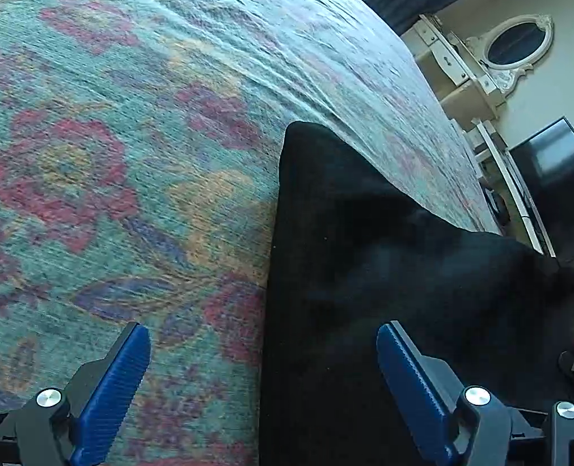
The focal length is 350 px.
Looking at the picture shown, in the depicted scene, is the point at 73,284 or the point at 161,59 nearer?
the point at 73,284

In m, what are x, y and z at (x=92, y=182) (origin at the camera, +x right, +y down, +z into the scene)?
(-0.084, -0.022, 0.133)

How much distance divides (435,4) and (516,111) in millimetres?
1437

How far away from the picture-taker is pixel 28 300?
9.2cm

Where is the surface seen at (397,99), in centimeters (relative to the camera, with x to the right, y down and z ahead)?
(23.6, -27.8, 66.4)

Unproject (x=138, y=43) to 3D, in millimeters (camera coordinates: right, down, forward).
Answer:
(-103, -136, 203)

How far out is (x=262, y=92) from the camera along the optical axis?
11.05 inches

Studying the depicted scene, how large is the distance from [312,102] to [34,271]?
12.22 inches

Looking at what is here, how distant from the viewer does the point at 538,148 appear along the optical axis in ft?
5.760

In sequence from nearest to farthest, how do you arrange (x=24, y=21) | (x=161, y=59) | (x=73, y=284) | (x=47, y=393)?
(x=47, y=393), (x=73, y=284), (x=24, y=21), (x=161, y=59)

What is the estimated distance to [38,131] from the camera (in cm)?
12.6

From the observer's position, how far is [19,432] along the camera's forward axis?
1.85 inches

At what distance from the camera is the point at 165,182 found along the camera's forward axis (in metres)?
0.162

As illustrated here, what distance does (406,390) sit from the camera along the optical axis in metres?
0.089

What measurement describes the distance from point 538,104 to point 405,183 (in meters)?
2.566

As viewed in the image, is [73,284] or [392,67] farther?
[392,67]

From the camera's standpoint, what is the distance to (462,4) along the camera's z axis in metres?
2.666

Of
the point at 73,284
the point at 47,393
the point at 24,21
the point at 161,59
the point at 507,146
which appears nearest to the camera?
the point at 47,393

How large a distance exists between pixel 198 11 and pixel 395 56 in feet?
3.111

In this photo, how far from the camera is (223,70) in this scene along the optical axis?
0.256 meters

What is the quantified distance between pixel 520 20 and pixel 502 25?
0.717 feet

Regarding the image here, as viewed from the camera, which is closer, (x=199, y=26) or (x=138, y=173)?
(x=138, y=173)
